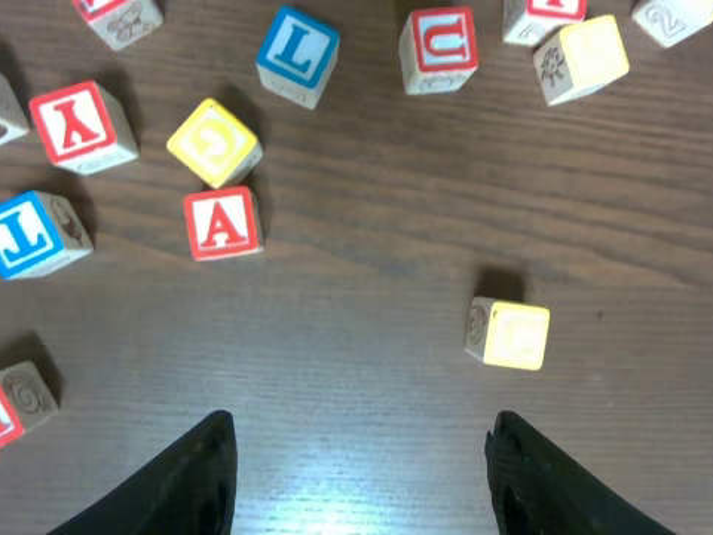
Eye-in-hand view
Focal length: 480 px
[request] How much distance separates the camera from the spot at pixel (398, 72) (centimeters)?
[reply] The camera is 25.5 cm from the spot at pixel (398, 72).
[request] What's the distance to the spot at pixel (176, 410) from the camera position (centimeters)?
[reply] Approximately 24.9 cm.
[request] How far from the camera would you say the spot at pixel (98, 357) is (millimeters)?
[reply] It's about 244 mm away.
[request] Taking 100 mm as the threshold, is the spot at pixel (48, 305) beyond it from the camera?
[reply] yes
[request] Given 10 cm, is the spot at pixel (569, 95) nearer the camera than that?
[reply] no
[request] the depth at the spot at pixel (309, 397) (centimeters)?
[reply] 25.6 cm.
